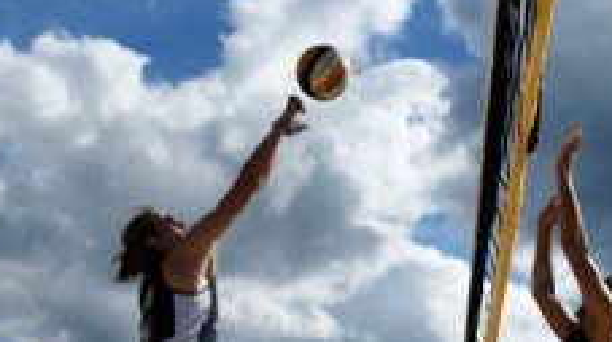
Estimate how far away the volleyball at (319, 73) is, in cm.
412.9
